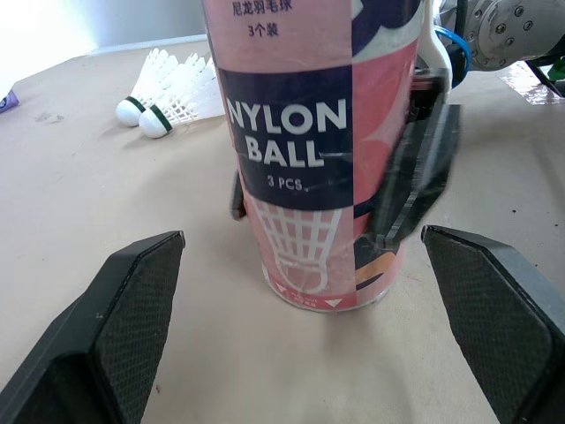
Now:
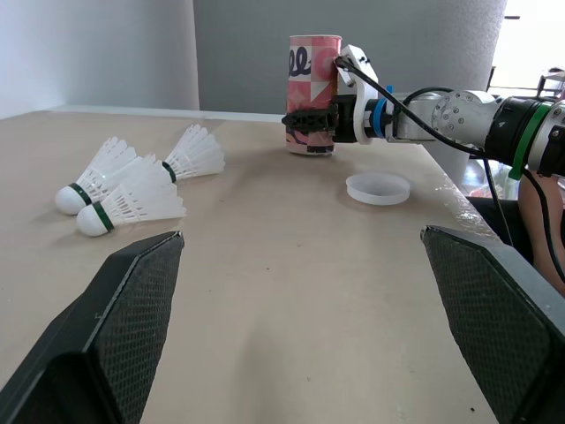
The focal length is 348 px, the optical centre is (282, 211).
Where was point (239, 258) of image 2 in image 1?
hidden
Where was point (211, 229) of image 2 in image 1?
hidden
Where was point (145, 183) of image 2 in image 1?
[191, 84]
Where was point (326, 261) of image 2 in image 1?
hidden
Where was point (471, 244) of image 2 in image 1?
on the gripper
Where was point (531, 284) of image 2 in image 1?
on the gripper
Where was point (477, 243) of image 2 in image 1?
on the gripper
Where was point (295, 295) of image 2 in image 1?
hidden
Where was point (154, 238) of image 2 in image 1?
on the gripper
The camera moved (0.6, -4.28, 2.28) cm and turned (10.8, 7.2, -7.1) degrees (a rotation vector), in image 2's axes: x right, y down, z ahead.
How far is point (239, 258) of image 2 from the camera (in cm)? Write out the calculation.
In image 1: hidden, so can't triangulate
Depth by eye ≈ 24.6 cm
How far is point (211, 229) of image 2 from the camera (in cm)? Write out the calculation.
In image 1: hidden, so can't triangulate
Depth by eye ≈ 28.4 cm
